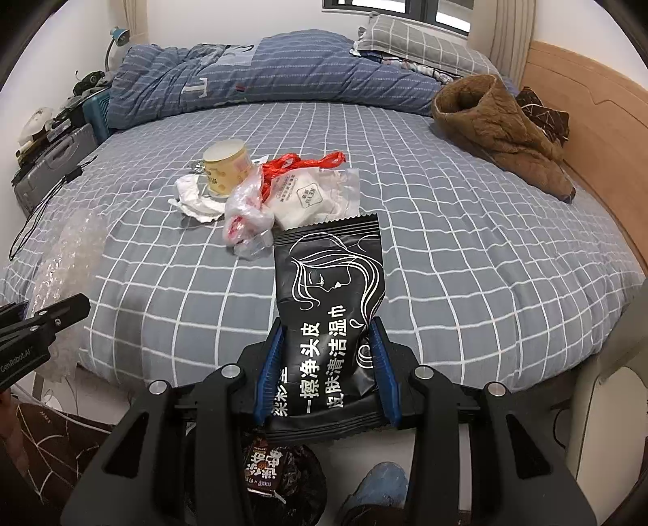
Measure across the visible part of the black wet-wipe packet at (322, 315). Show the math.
Actual span ≈ 4.4 cm
Edges: (279, 315), (373, 316)
Apparent span = sqrt((373 - 279)^2 + (316 - 315)^2) = 94 px
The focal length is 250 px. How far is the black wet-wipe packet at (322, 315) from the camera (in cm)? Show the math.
Depth = focal length * actual span / apparent span = 250 * 4.4 / 94 = 11.7 cm
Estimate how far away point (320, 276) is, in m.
0.125
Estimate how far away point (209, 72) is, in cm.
66.0
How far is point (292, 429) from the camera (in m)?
0.082
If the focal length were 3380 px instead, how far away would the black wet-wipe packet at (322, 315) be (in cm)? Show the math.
Depth = focal length * actual span / apparent span = 3380 * 4.4 / 94 = 158.2 cm
